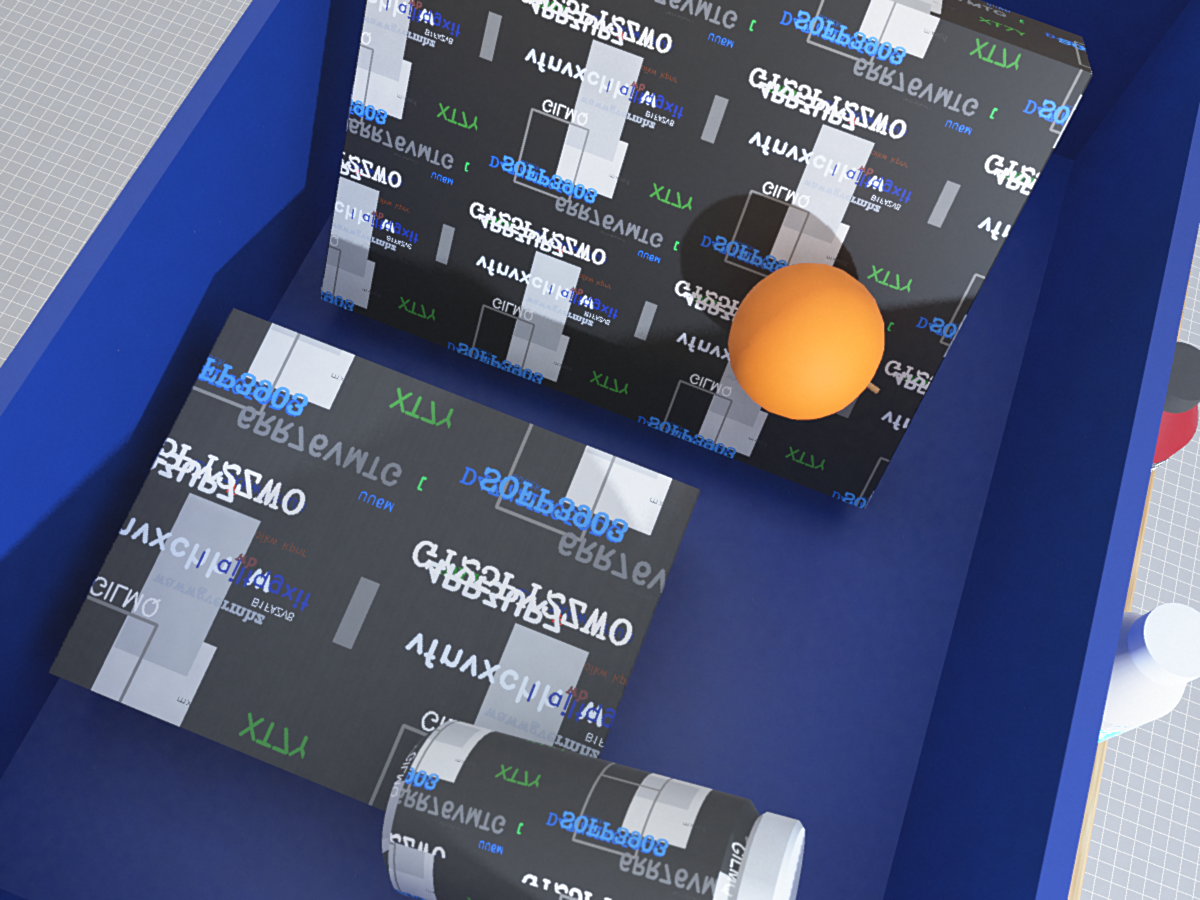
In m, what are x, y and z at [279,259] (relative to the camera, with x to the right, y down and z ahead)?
(-0.162, -0.096, 0.617)

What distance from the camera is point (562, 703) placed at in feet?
1.632

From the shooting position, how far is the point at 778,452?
59.0cm

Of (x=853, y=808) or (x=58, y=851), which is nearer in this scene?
(x=58, y=851)

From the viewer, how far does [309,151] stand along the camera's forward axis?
60.2 cm

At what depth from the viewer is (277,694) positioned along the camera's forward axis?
494mm

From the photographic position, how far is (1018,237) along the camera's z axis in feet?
2.316

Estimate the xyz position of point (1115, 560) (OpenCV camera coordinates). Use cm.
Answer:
(18.7, 4.0, 44.3)

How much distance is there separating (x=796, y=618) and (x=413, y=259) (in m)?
0.254

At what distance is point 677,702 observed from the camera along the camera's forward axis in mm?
575

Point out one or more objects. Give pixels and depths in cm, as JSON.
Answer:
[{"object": "box", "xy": [689, 188], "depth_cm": 53.1}]

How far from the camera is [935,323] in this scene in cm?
53.5

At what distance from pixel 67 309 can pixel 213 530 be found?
0.370 feet

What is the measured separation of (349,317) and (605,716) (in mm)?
265

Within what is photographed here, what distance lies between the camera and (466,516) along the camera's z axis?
20.29 inches

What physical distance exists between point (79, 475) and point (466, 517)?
15.7 cm

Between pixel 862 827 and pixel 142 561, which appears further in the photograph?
pixel 862 827

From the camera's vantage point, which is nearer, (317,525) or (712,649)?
(317,525)
